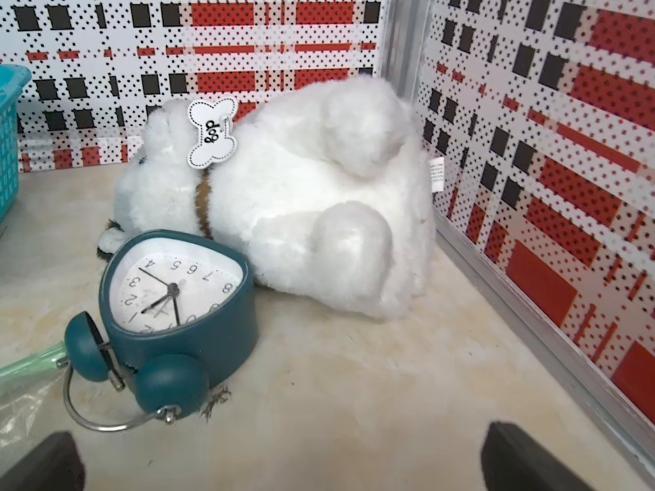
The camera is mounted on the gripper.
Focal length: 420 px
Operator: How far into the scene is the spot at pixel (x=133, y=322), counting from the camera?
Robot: 8.4 inches
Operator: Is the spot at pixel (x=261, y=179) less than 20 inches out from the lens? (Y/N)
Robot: Y
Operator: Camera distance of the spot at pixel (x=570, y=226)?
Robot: 14.0 inches
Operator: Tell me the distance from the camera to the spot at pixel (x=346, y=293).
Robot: 8.2 inches
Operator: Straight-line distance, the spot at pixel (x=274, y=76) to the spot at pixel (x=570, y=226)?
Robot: 13.2 inches
